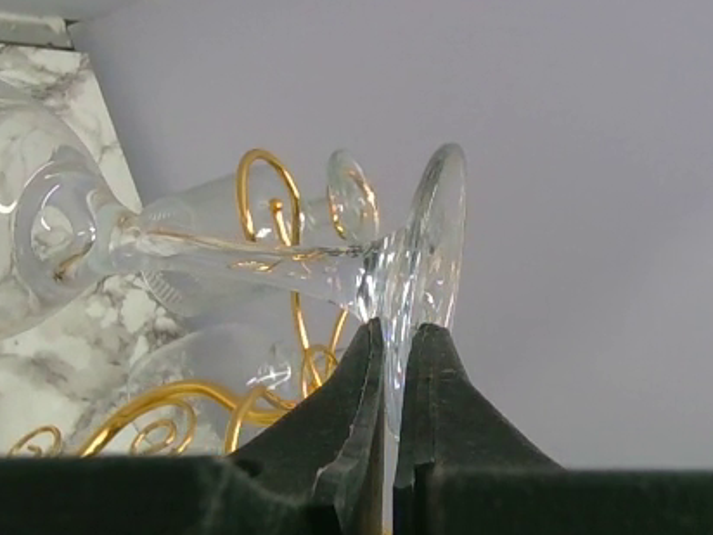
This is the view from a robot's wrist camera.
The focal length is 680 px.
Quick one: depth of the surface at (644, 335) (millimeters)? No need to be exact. 686mm
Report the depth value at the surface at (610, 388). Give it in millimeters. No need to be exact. 711mm
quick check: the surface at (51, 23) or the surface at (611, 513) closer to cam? the surface at (611, 513)
